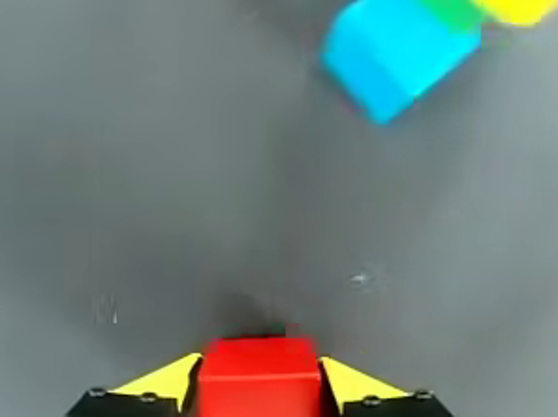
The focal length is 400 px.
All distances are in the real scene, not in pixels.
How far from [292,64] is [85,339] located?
0.12 meters

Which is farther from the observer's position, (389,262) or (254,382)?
(389,262)

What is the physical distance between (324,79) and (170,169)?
58mm

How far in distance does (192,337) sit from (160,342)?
0.01 m

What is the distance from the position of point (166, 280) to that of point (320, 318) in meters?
0.05

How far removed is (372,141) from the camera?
0.409 ft

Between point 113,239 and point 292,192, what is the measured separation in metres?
0.06

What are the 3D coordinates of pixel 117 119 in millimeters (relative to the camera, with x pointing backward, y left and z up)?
(-124, 55, 31)

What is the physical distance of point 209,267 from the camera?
0.12m

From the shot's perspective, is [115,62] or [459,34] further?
[115,62]

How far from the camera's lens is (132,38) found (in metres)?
0.12

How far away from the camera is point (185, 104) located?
12.5 centimetres

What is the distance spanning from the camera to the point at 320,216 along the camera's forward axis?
0.12m

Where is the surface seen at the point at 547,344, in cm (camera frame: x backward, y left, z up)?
(-12.2, -10.6, -5.3)

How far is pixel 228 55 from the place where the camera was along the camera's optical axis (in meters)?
0.12

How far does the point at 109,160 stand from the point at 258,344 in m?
0.08

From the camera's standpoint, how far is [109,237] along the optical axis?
0.405 ft

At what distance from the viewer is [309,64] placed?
0.12 metres

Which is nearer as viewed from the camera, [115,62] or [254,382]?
[254,382]

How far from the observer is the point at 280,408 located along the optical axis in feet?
0.30

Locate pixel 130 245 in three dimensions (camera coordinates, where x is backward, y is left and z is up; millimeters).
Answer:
(-124, 49, -12)
